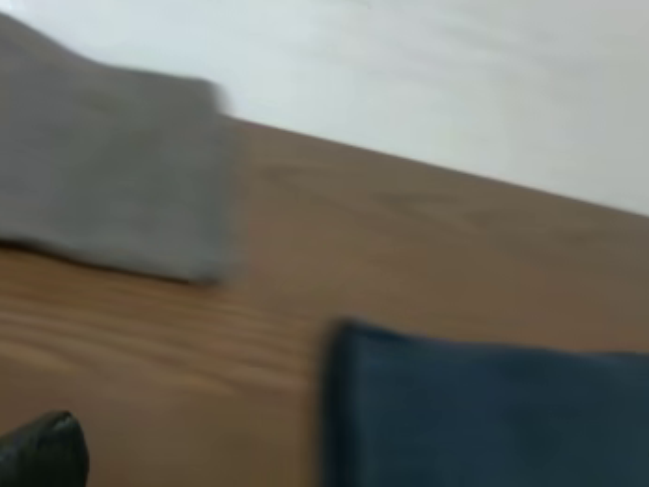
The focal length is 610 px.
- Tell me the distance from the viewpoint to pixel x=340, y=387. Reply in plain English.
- In camera coordinates, pixel x=340, y=387 has a depth of 34 centimetres.
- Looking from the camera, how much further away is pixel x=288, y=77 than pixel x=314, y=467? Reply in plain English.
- Taking pixel x=314, y=467 as the reference, pixel x=288, y=77 is farther away by 28 centimetres.
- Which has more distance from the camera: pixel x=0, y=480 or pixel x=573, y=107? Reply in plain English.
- Of pixel x=573, y=107 and pixel x=0, y=480, the more remote from the camera is pixel x=573, y=107.
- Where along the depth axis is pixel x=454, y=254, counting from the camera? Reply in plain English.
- Pixel x=454, y=254 sits 51 centimetres from the camera.
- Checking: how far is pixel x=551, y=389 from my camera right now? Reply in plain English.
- The scene depth at pixel x=551, y=389 is 38 centimetres.
